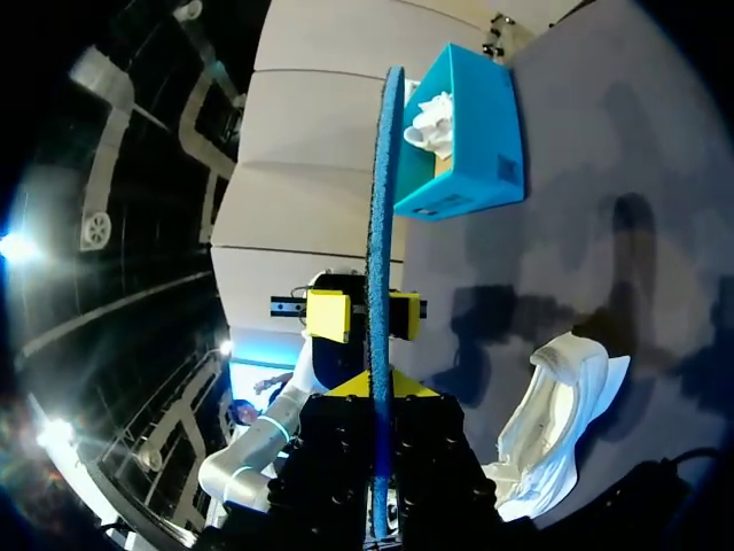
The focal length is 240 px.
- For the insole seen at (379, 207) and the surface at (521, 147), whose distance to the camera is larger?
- It would be the surface at (521, 147).
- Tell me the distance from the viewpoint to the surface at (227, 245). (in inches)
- Roughly 54.2 inches.
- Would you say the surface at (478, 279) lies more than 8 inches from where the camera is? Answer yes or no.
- yes
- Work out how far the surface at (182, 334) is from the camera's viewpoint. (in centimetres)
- Looks like 353.6 centimetres.
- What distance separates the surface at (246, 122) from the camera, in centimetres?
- Roughly 134.7 centimetres.
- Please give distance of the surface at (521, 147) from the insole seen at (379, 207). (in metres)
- Roughly 0.384 metres.
